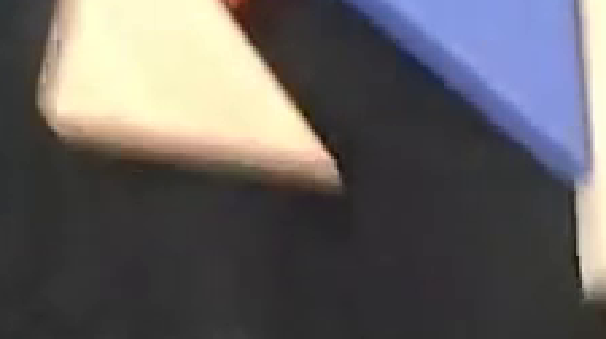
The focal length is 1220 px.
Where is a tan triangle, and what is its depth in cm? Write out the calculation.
Location: (154, 73)
Edges: (58, 130), (228, 11)
Apparent span = √((228 − 58)² + (130 − 11)²) = 208 px
Actual span ≈ 2.5 cm
Depth = focal length × actual span / apparent span = 1220 × 2.5 / 208 = 14.7 cm
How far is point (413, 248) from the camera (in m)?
0.15
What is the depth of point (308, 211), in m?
0.15
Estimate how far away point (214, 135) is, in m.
0.14
